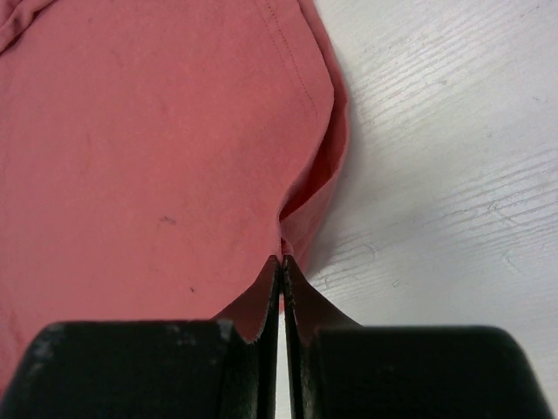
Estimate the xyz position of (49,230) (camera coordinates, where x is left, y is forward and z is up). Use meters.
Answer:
(0.206, 0.295, -0.013)

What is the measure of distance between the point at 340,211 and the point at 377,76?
72 millimetres

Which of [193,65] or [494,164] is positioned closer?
[494,164]

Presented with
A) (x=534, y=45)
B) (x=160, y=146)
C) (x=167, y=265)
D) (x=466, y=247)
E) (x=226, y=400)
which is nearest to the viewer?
(x=226, y=400)

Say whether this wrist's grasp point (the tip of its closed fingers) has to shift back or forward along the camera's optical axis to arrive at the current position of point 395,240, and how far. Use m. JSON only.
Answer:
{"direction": "forward", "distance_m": 0.034}

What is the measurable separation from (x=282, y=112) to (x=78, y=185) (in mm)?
182

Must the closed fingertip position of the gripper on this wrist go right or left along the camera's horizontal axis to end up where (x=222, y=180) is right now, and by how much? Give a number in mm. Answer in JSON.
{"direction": "left", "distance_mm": 38}

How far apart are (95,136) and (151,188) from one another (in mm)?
60

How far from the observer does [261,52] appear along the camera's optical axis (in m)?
0.186

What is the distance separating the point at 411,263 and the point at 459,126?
0.238ft

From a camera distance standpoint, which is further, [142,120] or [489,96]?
[142,120]

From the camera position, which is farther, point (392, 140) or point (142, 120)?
point (142, 120)

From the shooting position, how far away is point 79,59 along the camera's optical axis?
0.777ft

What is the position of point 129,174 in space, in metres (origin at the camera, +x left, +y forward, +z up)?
(0.112, 0.244, 0.029)

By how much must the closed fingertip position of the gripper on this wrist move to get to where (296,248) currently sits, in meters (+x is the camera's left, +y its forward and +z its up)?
(-0.007, 0.043, -0.001)

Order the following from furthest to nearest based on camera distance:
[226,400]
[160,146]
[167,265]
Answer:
[167,265] → [160,146] → [226,400]

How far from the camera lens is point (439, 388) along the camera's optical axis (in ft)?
0.099

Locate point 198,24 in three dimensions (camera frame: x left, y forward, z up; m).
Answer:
(0.050, 0.196, 0.110)

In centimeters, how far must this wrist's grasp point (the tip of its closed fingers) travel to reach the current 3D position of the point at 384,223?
6.5

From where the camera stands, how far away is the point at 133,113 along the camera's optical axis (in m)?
0.229

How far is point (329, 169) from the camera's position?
184 millimetres

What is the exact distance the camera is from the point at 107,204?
0.851ft

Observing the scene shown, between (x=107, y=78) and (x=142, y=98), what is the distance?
0.033 meters

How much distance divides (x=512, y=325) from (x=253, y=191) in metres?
0.155

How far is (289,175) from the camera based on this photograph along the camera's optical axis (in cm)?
19.6

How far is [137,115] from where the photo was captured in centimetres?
22.8

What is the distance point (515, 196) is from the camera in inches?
6.19
